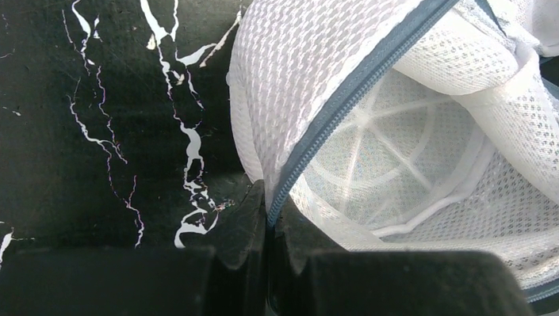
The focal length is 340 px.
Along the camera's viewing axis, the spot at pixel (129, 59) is 0.18m out.
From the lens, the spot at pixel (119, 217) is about 0.20m away.
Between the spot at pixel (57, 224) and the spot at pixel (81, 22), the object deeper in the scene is the spot at pixel (57, 224).
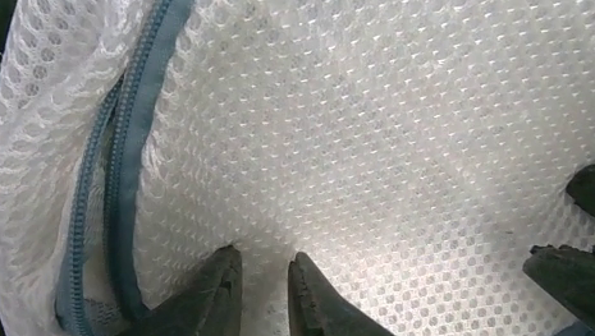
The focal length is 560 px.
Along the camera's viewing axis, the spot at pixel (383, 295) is 0.16m out.
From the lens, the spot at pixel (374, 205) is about 0.15m away.
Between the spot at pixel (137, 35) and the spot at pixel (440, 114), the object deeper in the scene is the spot at pixel (440, 114).
